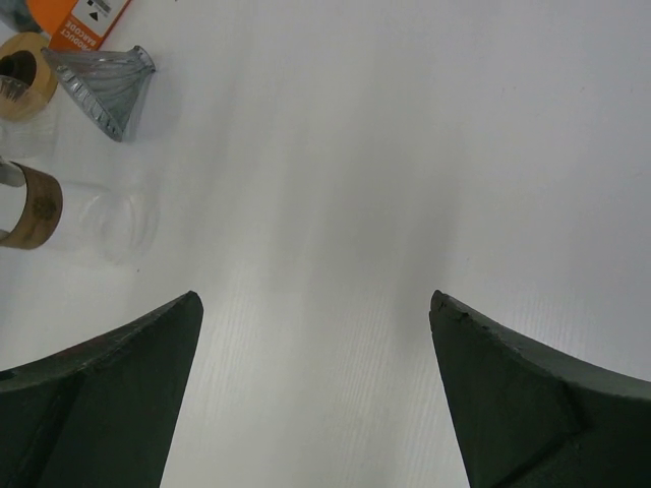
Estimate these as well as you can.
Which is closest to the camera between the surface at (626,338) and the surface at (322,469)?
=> The surface at (626,338)
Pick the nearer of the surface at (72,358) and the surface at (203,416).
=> The surface at (72,358)
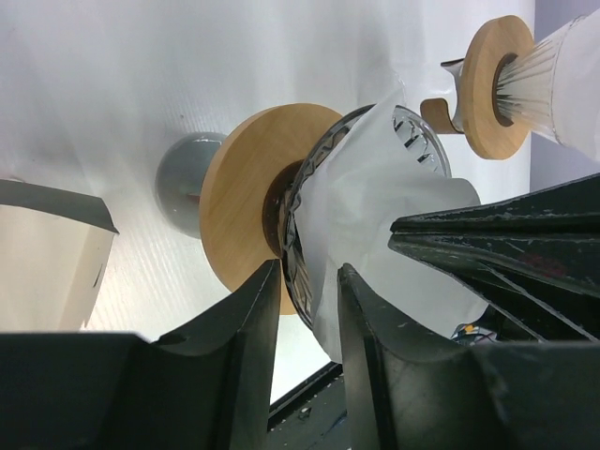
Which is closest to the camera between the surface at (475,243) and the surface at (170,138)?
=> The surface at (475,243)
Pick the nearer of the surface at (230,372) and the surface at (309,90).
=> The surface at (230,372)
